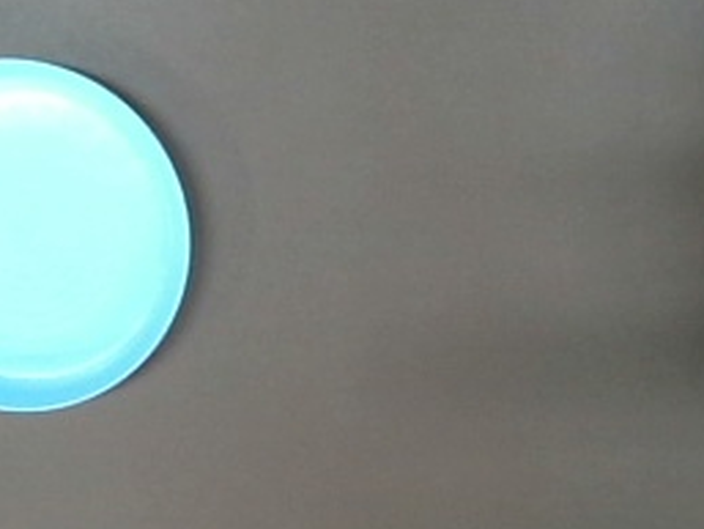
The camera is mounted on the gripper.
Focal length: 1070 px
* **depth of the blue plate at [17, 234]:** 55.1 centimetres.
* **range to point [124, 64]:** 54.3 centimetres.
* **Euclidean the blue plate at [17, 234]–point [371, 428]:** 21.6 centimetres.
